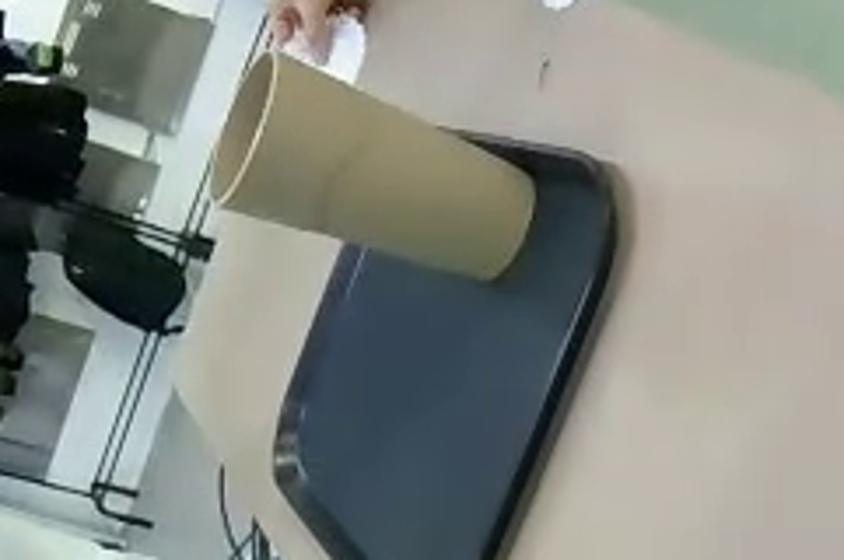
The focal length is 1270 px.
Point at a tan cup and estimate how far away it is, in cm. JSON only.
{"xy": [320, 155], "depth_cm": 60.4}
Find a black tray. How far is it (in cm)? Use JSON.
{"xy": [429, 390], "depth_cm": 72.0}
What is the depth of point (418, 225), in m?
0.639
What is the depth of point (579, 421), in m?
0.572
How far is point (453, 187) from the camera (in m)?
0.637
